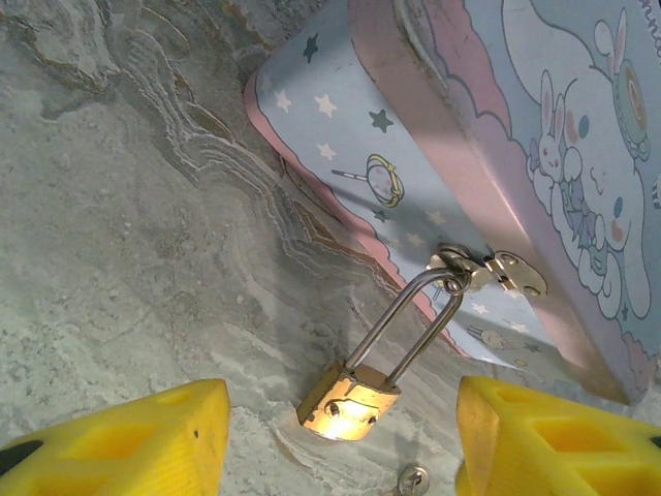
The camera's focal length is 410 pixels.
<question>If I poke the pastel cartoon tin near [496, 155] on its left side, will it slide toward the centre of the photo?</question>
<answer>No</answer>
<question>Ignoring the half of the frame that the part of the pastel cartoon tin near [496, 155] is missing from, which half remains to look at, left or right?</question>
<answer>Right</answer>
